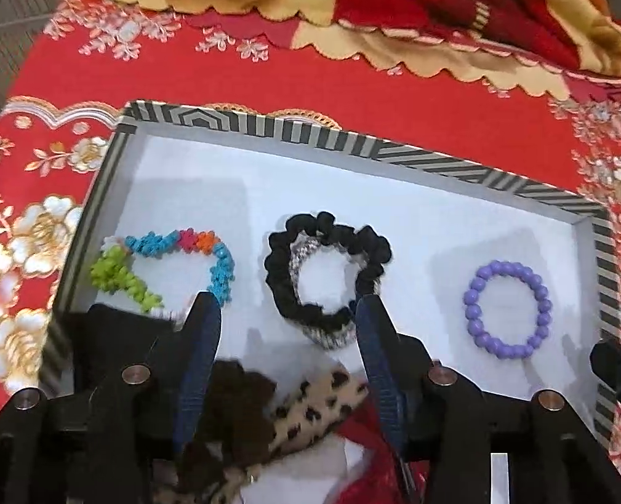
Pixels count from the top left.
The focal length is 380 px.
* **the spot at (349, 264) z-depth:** 8.4 in
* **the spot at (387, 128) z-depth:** 9.8 in
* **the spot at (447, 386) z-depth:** 3.1 in
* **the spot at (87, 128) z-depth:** 8.7 in
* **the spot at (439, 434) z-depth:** 2.7 in
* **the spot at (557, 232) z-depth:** 9.5 in
